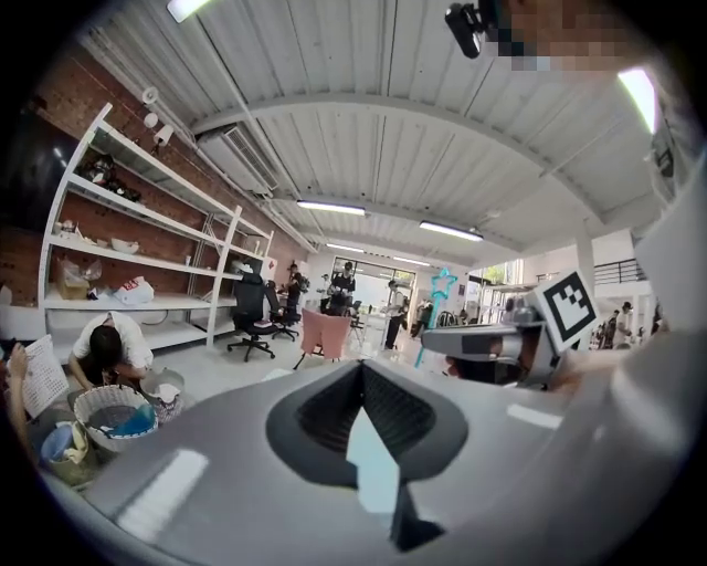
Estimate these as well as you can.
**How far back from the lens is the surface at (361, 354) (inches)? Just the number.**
121.5

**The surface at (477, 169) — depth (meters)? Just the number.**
1.502

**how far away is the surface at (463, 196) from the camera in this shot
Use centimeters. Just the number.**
205.7

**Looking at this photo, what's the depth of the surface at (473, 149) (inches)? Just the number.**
50.0

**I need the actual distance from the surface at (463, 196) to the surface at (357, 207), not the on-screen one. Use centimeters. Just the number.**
163.6

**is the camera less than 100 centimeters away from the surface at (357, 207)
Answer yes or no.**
No.

